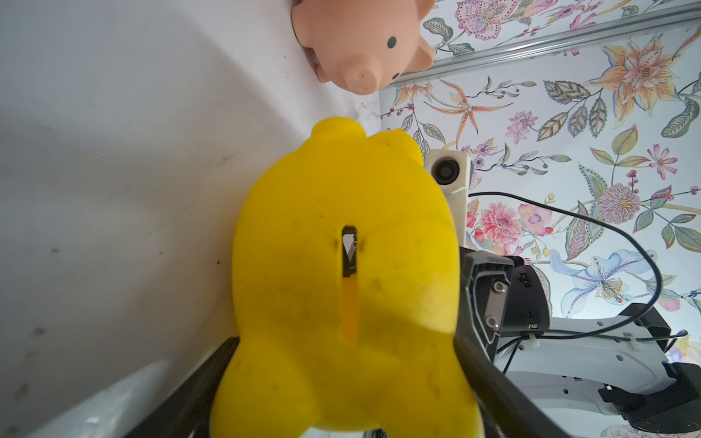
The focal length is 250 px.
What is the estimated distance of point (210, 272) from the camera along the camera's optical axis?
10.2cm

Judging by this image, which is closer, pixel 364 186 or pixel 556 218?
pixel 364 186

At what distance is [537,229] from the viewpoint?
0.72m

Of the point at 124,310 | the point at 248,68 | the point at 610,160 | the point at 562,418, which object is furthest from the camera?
the point at 610,160

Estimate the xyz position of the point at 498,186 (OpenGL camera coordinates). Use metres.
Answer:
(0.461, 0.078, -0.747)

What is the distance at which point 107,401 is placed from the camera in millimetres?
67

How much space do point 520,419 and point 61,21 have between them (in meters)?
0.15

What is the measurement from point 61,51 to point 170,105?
0.092ft

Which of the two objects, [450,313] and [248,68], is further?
[248,68]

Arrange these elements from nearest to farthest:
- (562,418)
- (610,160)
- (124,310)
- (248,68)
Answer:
(124,310)
(248,68)
(562,418)
(610,160)

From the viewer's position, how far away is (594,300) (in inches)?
26.66

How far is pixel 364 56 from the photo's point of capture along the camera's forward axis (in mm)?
189

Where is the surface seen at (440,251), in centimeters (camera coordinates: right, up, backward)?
(3.0, -1.1, -7.9)

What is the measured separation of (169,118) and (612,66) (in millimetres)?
1076

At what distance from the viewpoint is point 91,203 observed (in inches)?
2.55

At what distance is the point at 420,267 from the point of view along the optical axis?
77 millimetres

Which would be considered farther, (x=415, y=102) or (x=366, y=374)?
(x=415, y=102)

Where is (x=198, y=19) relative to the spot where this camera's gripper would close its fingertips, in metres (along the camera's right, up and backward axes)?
(-0.062, 0.126, -0.006)

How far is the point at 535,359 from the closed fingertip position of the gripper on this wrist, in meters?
0.26

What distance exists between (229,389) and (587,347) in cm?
33.9

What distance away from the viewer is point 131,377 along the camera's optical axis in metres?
0.07

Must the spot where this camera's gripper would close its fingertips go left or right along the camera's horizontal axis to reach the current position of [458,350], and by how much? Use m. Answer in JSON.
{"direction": "right", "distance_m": 0.041}

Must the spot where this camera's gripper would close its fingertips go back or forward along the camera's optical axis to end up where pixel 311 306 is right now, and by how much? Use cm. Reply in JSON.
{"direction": "back", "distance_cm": 2.0}

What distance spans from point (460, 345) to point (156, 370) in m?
0.10

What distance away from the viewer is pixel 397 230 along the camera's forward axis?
78mm

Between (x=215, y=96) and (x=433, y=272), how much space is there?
11.2 cm

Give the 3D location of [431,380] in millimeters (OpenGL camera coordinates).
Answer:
(24, -45, -71)
